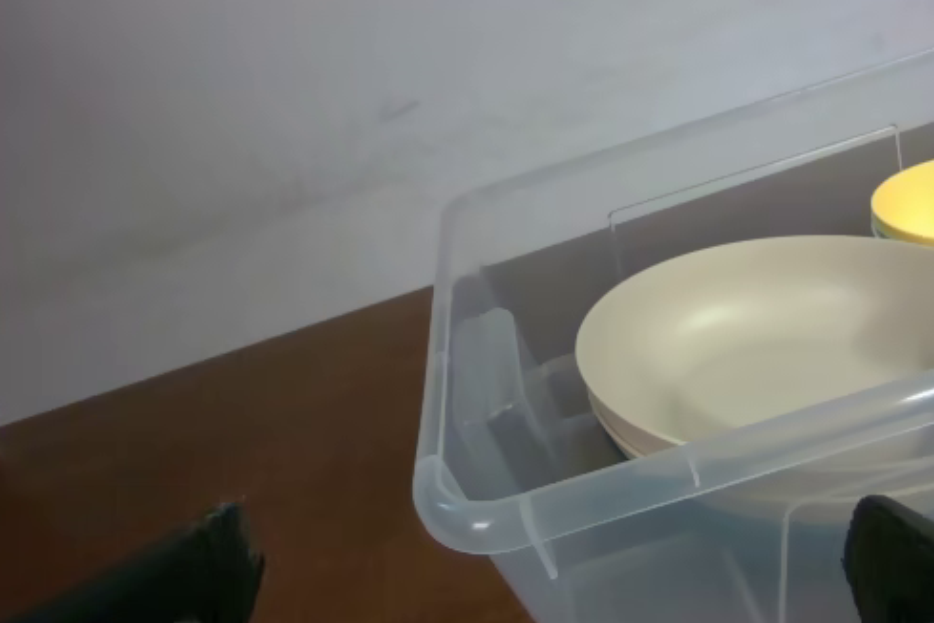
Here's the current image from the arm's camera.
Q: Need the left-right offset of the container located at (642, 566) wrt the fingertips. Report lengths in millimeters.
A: right 26
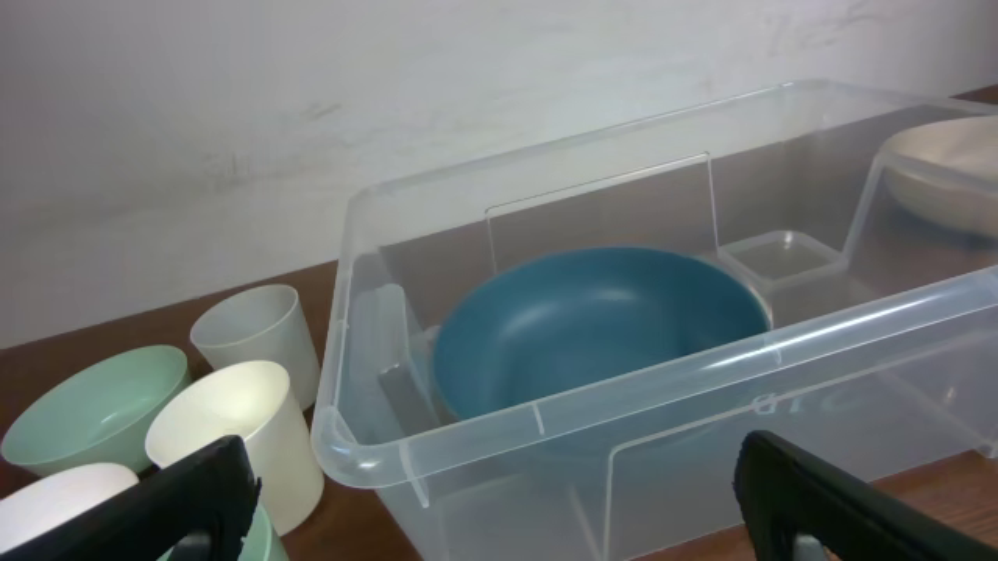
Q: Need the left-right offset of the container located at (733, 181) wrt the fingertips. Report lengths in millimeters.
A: right 197
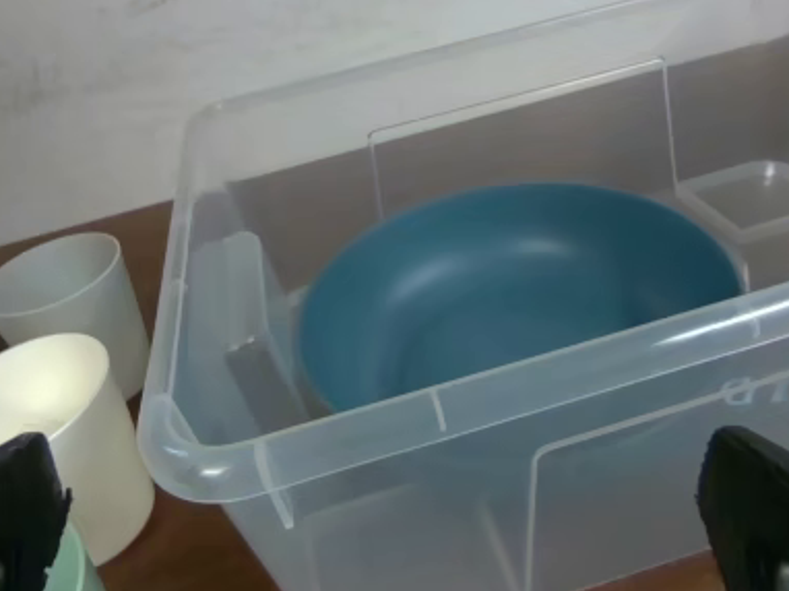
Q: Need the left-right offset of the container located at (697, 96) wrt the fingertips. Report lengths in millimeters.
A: right 197
